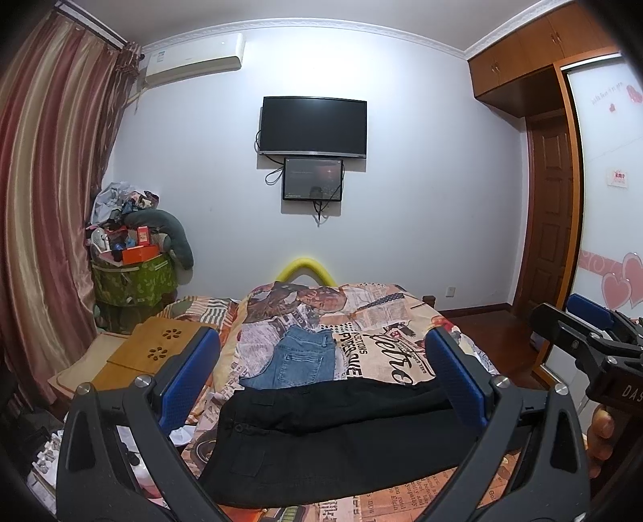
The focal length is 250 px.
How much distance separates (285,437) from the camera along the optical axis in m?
0.373

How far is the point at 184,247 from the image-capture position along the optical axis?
1.545m

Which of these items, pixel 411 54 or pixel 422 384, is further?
pixel 411 54

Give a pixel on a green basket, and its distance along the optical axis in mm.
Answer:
(133, 281), 1210 mm

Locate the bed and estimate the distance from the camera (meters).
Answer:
[382, 309], 0.915 meters

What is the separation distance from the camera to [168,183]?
1527 mm

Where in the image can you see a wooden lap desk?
(157, 353)

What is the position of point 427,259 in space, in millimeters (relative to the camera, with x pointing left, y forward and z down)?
(-829, 1854, 1)

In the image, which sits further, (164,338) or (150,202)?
(150,202)

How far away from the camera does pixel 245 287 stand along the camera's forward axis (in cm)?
176.4

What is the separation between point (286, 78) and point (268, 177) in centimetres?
77.8

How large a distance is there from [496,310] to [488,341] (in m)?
0.685

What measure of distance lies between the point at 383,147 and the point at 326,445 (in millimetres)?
1756

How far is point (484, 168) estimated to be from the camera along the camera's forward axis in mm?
1713

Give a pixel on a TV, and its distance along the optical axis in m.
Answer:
[314,126], 1.487 m

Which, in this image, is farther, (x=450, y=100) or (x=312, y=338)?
(x=450, y=100)

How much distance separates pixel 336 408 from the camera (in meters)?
0.444

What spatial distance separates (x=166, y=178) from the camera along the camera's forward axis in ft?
4.973

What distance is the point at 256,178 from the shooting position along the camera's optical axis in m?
1.598

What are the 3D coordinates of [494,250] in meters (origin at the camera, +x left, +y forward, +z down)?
(-1.586, 1.904, -0.077)

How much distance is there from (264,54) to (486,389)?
83.38 inches
